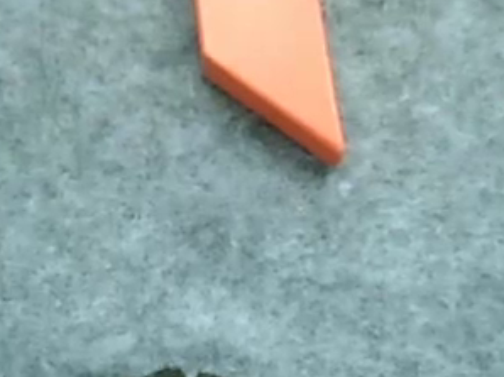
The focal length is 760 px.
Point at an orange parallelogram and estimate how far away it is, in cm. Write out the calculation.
Location: (261, 2)
Endpoints: (197, 21), (322, 0)
Span in the image = √((322 - 197)² + (21 - 0)²) = 127 px
Physical span ≈ 2.6 cm
Distance from the camera = focal length × physical span / span in the image = 760 × 2.6 / 127 = 15.6 cm
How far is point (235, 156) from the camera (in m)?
0.156
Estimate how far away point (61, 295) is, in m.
0.149
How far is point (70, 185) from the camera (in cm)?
15.5
